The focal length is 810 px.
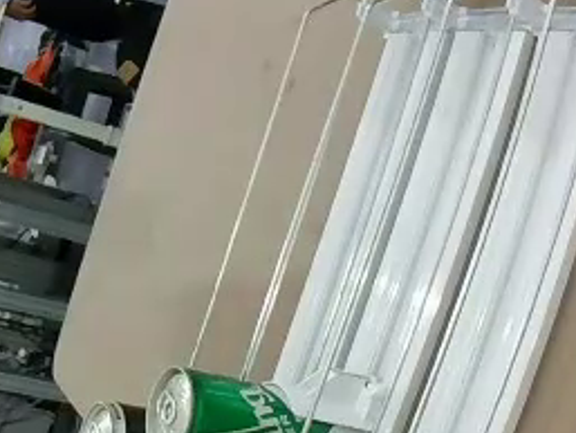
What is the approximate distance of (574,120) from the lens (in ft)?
1.440

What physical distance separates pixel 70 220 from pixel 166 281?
2.007m

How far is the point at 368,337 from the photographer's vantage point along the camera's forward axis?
0.527 metres

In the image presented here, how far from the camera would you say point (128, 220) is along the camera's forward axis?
36.61 inches

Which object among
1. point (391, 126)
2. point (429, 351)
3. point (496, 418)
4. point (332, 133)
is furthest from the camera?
point (332, 133)

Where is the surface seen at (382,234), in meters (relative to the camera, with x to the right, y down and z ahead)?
(0.064, 0.011, 0.546)

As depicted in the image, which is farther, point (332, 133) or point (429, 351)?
point (332, 133)

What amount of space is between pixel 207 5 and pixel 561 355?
642mm

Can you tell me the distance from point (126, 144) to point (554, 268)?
0.687 m

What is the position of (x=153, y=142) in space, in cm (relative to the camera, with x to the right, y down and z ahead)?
(-15.4, -8.7, 93.3)

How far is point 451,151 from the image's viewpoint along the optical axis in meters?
0.514

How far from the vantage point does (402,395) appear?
484mm

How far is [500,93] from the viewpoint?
48.9 centimetres

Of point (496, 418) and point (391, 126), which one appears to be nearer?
point (496, 418)

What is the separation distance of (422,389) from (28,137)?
157.57 inches

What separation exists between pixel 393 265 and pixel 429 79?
0.130 meters

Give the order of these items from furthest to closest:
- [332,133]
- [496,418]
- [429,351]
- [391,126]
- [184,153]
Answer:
[184,153]
[332,133]
[391,126]
[429,351]
[496,418]

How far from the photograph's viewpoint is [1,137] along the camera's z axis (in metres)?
4.133

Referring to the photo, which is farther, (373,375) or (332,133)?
(332,133)

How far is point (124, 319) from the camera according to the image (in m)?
0.865

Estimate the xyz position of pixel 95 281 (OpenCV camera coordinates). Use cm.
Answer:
(-23.4, 7.7, 96.9)

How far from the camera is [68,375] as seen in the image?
96.5cm

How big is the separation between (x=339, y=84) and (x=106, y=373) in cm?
42.7
